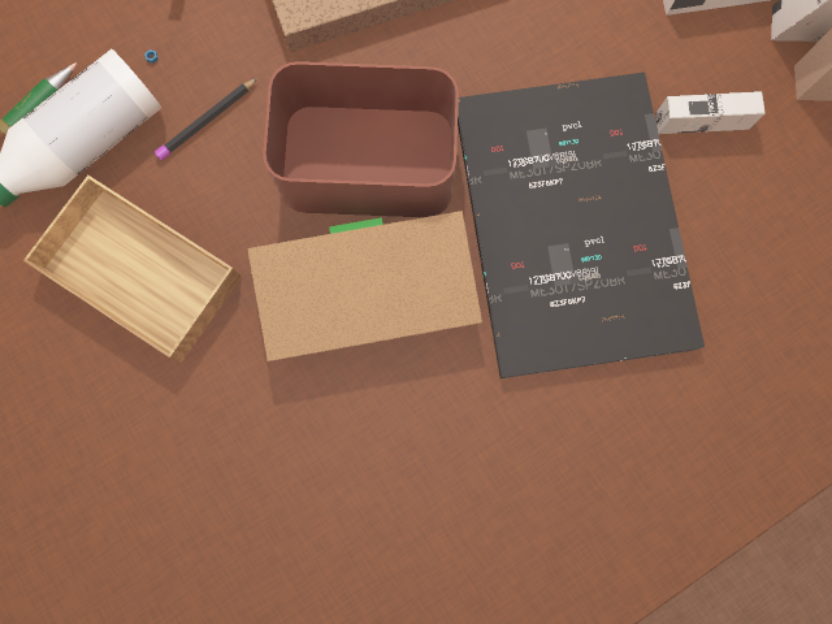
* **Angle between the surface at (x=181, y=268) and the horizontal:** 0 degrees
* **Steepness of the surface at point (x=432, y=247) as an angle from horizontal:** 10 degrees
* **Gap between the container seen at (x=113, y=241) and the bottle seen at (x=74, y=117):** 1.1 cm
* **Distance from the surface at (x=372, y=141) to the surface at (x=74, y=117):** 24.1 cm
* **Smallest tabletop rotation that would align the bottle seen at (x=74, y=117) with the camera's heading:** 48 degrees
